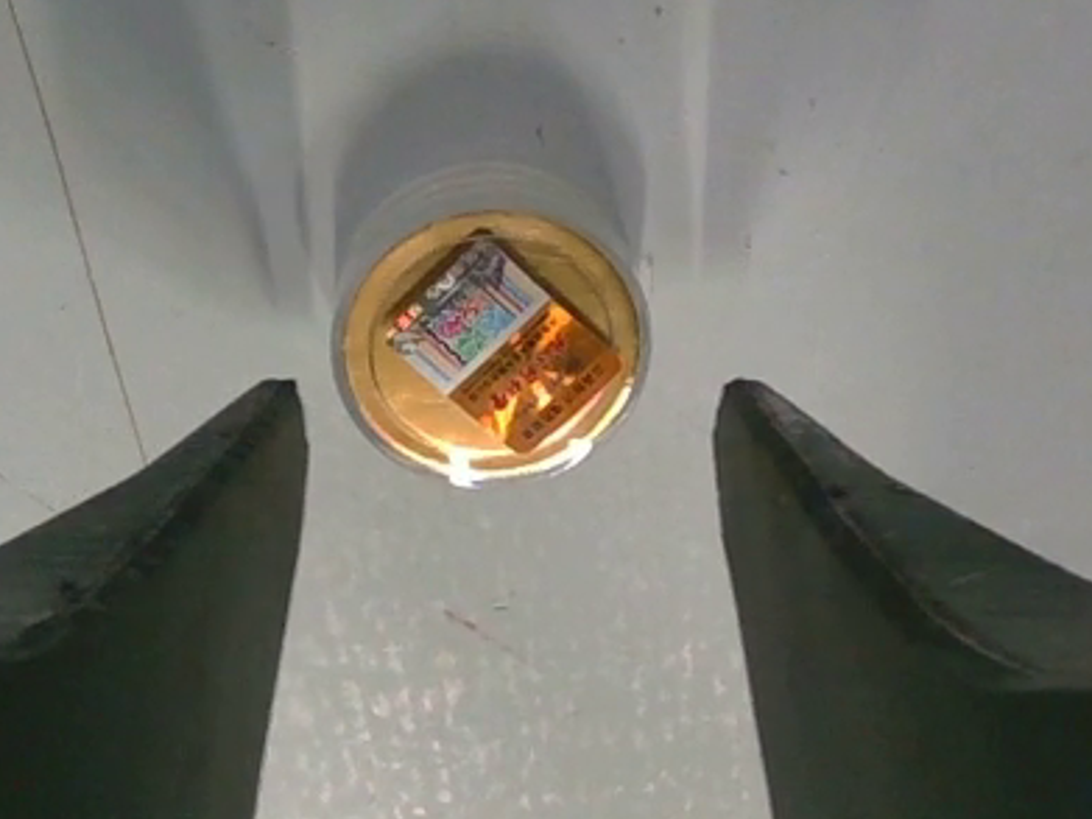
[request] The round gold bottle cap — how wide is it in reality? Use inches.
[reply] 1.5
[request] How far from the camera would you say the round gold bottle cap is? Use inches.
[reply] 5.7
